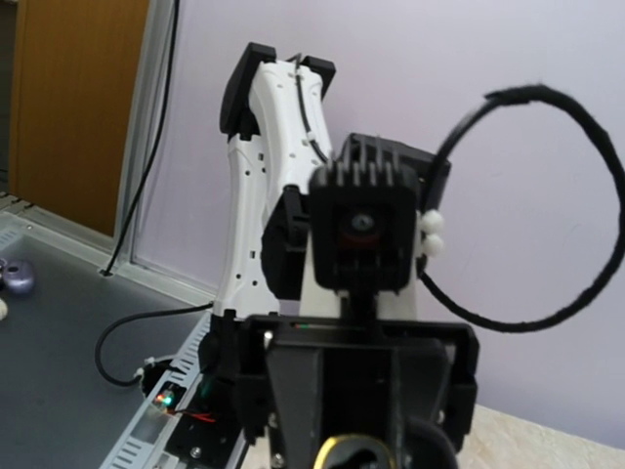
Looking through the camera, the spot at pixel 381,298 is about 8 inches away.
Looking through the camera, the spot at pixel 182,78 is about 26 inches away.
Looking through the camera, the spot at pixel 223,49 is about 25 inches away.
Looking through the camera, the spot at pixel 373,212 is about 6 inches away.
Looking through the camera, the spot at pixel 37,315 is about 24 inches away.
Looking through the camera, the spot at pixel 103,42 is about 49 inches away.
